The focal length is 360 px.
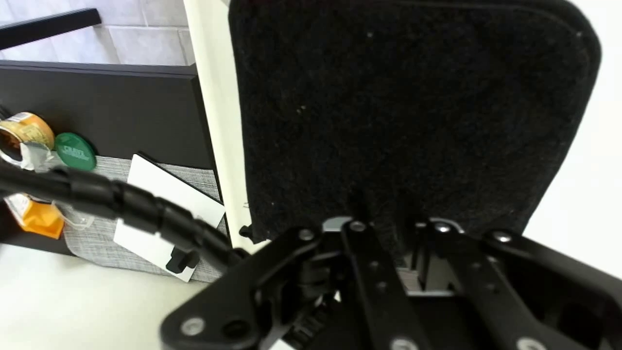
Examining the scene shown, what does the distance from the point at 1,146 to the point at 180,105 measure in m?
0.354

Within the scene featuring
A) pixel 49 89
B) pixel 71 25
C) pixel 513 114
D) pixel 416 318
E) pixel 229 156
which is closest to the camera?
pixel 416 318

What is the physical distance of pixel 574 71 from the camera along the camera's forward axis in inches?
4.85

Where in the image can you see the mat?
[413, 106]

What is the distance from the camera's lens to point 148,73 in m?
0.573

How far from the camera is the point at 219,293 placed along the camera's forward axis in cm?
9.2

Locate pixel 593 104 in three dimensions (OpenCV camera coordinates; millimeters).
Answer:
(225, -58, 287)

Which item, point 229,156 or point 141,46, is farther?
point 141,46

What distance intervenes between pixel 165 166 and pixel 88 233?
0.364 m

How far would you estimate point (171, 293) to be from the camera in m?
0.843

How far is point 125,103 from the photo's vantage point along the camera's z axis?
1.995 feet

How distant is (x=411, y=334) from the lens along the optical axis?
0.071m

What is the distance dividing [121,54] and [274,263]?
1.544m

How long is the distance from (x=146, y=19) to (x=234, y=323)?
1.427 metres

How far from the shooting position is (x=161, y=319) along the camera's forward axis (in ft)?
2.609

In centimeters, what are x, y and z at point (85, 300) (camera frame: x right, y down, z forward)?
(-53.9, 29.4, 84.4)

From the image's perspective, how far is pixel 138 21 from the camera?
1269mm

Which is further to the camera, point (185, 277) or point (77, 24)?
point (77, 24)
